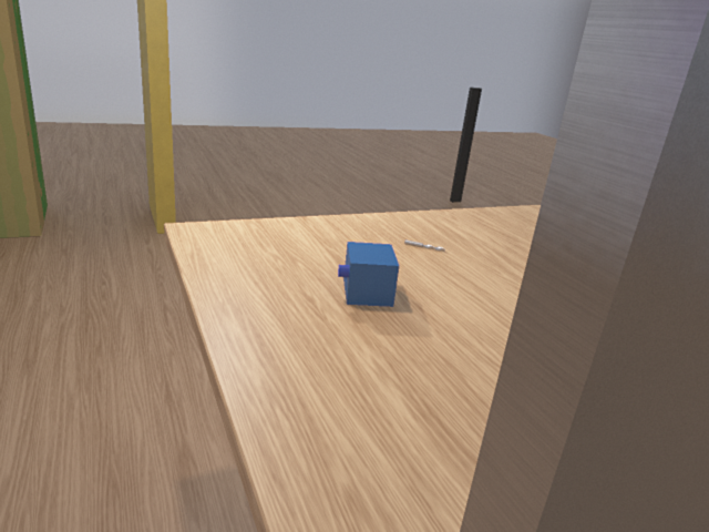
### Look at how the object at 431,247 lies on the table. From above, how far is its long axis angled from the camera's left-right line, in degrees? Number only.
18

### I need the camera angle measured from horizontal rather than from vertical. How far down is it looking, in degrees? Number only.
24

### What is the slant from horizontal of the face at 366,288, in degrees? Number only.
90

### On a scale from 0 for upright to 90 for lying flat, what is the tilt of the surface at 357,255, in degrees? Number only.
90

